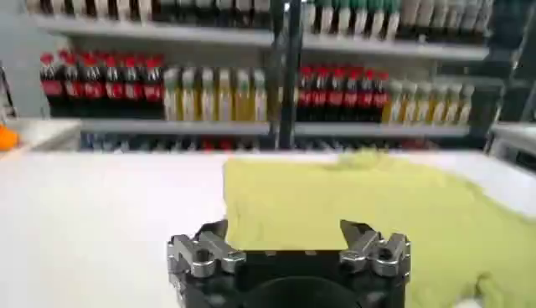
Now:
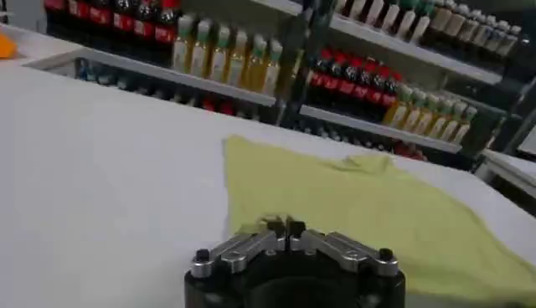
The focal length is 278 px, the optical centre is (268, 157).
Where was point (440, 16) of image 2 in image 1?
[408, 10]
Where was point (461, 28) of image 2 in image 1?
[432, 16]
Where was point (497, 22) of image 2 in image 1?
[467, 1]
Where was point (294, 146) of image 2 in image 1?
[286, 168]
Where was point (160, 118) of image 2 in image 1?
[152, 170]
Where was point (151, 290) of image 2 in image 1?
out of view
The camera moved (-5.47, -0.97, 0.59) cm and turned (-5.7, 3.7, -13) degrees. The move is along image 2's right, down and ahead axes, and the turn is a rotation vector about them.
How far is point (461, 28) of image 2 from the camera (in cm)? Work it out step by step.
In image 1: (432, 16)
Lens distortion: small
Without the rotation = (432, 16) rotated by (5.7, -3.7, 13) degrees = (447, 26)
Shift in x = 447 - 461 = -14 px
Pixels from centre = 447 - 268 = 179 px
Depth = (focal length · move right - pixels from centre · move ahead) / shift = (278 · (-5.47) - 179 · 0.59) / (-14) = (-1520.66 - 105.61) / (-14) = -1626.27 / (-14) = 116.2 cm
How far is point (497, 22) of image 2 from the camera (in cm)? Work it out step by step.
In image 1: (467, 1)
Lens distortion: small
Without the rotation = (467, 1) rotated by (5.7, -3.7, 13) degrees = (483, 20)
Shift in x = 483 - 497 = -14 px
Pixels from centre = 483 - 268 = 215 px
Depth = (focal length · move right - pixels from centre · move ahead) / shift = (278 · (-5.47) - 215 · 0.59) / (-14) = (-1520.66 - 126.85) / (-14) = -1647.51 / (-14) = 117.7 cm
